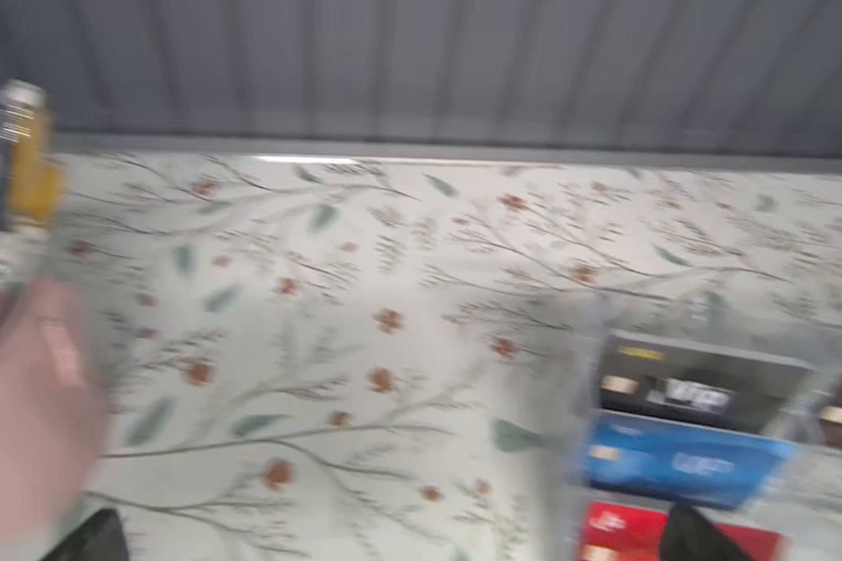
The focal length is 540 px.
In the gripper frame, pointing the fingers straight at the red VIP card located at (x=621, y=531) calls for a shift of 10.3cm right and 13.2cm down.
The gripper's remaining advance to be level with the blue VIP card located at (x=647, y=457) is 11.2cm.
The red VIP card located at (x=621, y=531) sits 19.2cm from the gripper's fingertips.
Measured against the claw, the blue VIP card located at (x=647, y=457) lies right.
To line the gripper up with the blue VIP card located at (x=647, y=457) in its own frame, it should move 11.7cm right and 10.9cm down.
